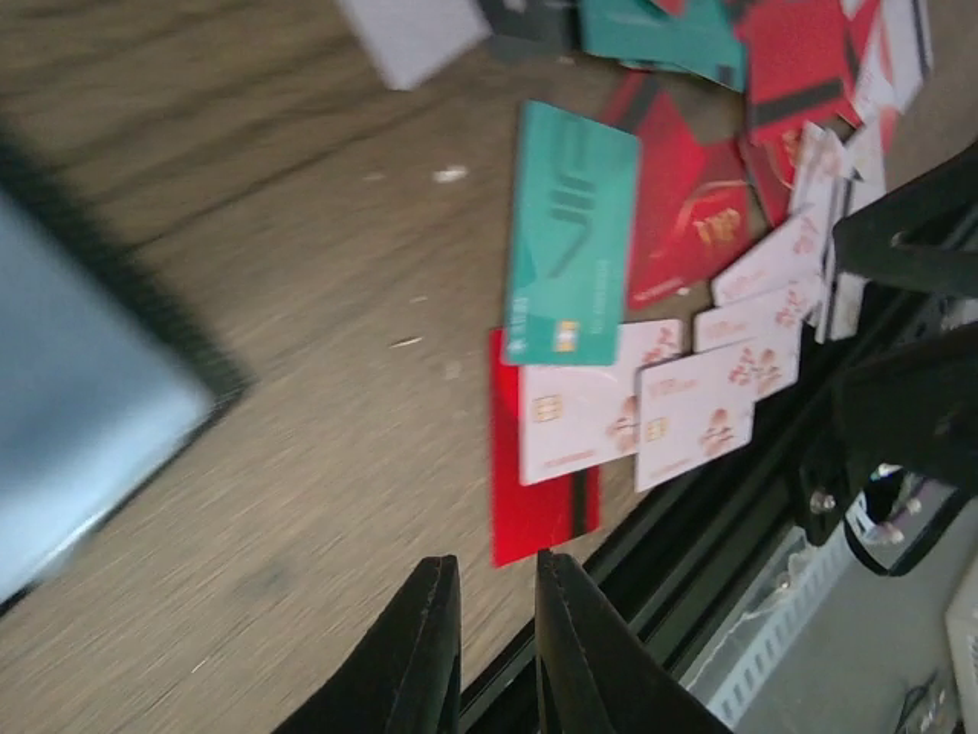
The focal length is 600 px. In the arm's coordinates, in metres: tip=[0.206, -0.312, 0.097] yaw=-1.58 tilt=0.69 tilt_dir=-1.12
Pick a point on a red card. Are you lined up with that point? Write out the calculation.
Red card: at (538, 516)
Going straight down, the gripper lands at: (308, 460)
Offset right in the picture ≈ 0.084 m
Offset up in the picture ≈ -0.037 m
Picture right, in the arm's axes = (cos(yaw), sin(yaw)) = (cos(-1.58), sin(-1.58)) = (-0.009, -1.000)
Picture up, in the arm's axes = (-sin(yaw), cos(yaw)) = (1.000, -0.009)
Move = offset right × picture right + offset up × picture up = 0.084 × (-0.009, -1.000) + (-0.037) × (1.000, -0.009) = (-0.038, -0.084) m
New position = tip + move = (0.206, -0.312) + (-0.038, -0.084) = (0.168, -0.396) m
Length of the move = √((-0.038)² + (-0.084)²) = 0.092 m
Lined up (within 0.02 m)? 0.092 ≥ 0.02, so no
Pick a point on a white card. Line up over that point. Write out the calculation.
White card: at (578, 412)
Going straight down, the gripper lands at: (308, 460)
Offset right in the picture ≈ 0.102 m
Offset up in the picture ≈ 0.000 m
Picture right, in the arm's axes = (cos(yaw), sin(yaw)) = (cos(-1.58), sin(-1.58)) = (-0.009, -1.000)
Picture up, in the arm's axes = (-sin(yaw), cos(yaw)) = (1.000, -0.009)
Move = offset right × picture right + offset up × picture up = 0.102 × (-0.009, -1.000) + 0.000 × (1.000, -0.009) = (-0.001, -0.102) m
New position = tip + move = (0.206, -0.312) + (-0.001, -0.102) = (0.205, -0.414) m
Length of the move = √((-0.001)² + (-0.102)²) = 0.102 m
Already lined up (within 0.02 m)? 0.102 ≥ 0.02, so no
